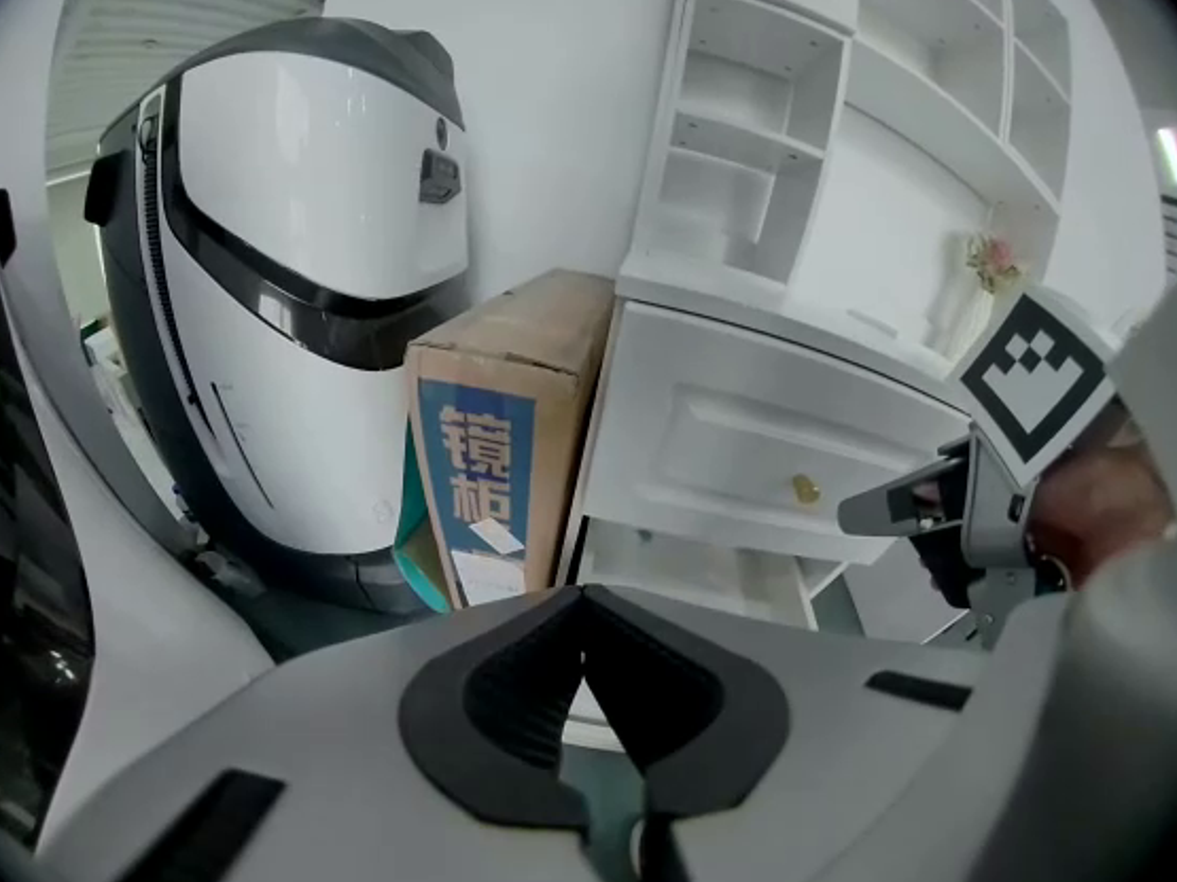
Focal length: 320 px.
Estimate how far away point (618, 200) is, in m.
0.637
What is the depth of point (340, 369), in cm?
34.8
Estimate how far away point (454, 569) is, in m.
0.425
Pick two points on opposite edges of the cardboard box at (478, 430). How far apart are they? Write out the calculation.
Actual size ≈ 15.6 cm
Opposite edges: (413, 416), (579, 452)
Size in pixels = √((579 - 413)² + (452 - 416)²) = 170 px
